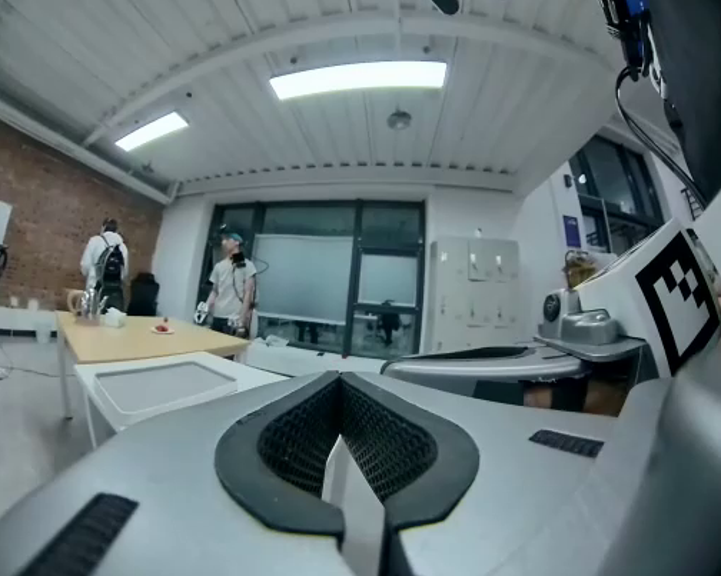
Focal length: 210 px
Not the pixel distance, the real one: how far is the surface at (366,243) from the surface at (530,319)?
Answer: 7.7 ft
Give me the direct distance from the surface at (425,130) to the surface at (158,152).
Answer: 11.5 ft
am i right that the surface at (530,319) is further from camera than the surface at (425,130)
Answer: yes
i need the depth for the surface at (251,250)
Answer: 9.8 ft
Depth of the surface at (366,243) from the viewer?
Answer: 9.5 ft
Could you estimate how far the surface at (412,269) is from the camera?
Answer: 9.3 ft
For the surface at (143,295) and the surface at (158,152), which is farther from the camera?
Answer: the surface at (143,295)
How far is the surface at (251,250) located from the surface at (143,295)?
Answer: 6.5 ft
